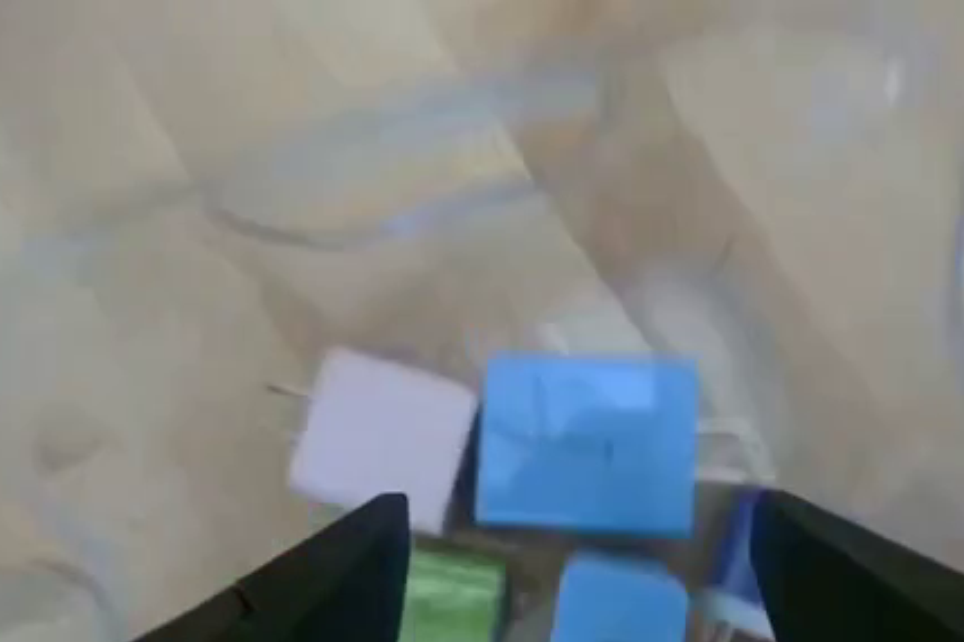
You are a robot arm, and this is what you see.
Q: To be placed on the light blue block at (621,618), does the bluish block at (592,416) have to go down or up in the frame?
A: Down
Q: Is the width of the bluish block at (592,416) under 7.9 centimeters? (Y/N)
A: Y
